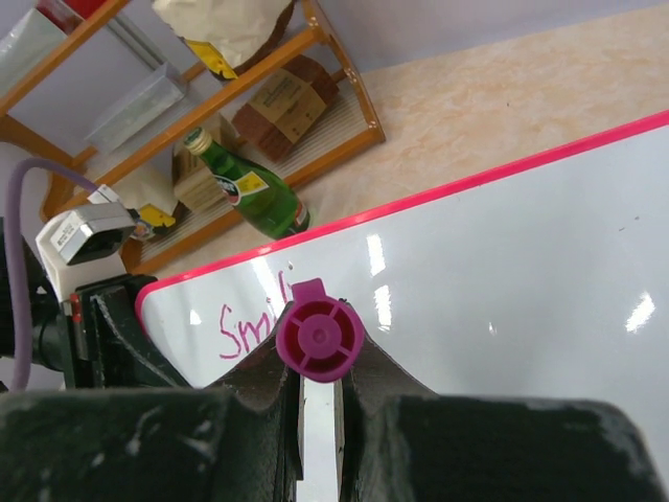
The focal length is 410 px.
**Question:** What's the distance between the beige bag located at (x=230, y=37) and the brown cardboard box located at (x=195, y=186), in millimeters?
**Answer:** 238

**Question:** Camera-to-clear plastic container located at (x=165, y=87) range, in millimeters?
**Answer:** 561

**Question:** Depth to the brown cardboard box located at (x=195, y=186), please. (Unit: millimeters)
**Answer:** 628

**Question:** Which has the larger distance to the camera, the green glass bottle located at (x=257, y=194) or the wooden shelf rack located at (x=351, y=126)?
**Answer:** wooden shelf rack

